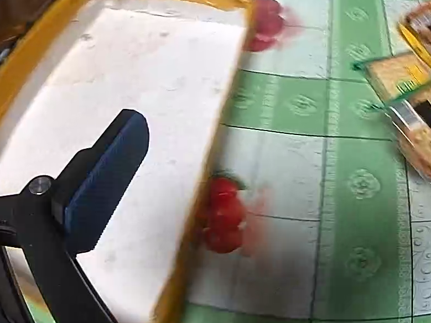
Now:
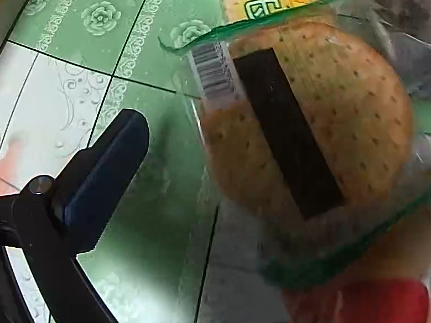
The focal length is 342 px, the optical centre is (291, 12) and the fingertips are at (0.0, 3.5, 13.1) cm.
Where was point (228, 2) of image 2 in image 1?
[387, 85]
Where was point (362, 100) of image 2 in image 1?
out of view
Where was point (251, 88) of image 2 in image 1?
[423, 117]
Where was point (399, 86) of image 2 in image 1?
out of view
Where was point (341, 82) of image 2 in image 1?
out of view
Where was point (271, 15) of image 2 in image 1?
[412, 89]
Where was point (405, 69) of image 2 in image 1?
out of view
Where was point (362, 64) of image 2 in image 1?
out of view
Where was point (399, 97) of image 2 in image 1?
out of view
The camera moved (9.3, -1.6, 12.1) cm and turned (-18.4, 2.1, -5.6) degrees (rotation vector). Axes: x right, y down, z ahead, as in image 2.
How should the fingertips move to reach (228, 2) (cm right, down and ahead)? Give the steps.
In image 1: (387, 85)
Lens distortion: small
Corrected for the turn = (387, 85) rotated by (18.4, -2.1, 5.6) degrees = (370, -18)
Parallax in x = 370 − 228 = 142 px
Pixels from centre = 370 − 291 = 79 px
Depth = (focal length × move right − pixels from centre × move ahead) / parallax = (342 × 9.3 − 79 × 12.1) / 142 = (3180.6 − 955.9) / 142 = 2224.7 / 142 = 15.7 cm
Right of the camera = (x − centre x) × depth / focal length = (228 − 291) × 15.7 / 342 = -2.9 cm
Down from the camera = (y − centre y) × depth / focal length = (2 − 12) × 15.7 / 342 = -0.5 cm
Offset = (right, down, depth) − fingertips = (-2.9, -0.5, 15.7) − (0.0, 3.5, 13.1) = (-2.9, -4.0, 2.6) cm
Would closing now pinch that exact spot? no
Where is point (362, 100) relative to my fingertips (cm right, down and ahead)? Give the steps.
In image 1: out of view, so can't triangulate
Depth by eye ≈ 11.5 cm
Right of the camera ≈ 2.5 cm
Down from the camera ≈ 3.1 cm
Offset = (right, down, depth) − fingertips = (2.5, 3.1, 11.5) − (0.0, 3.5, 13.1) = (2.5, -0.4, -1.6) cm
Would closing now pinch that exact spot? maybe
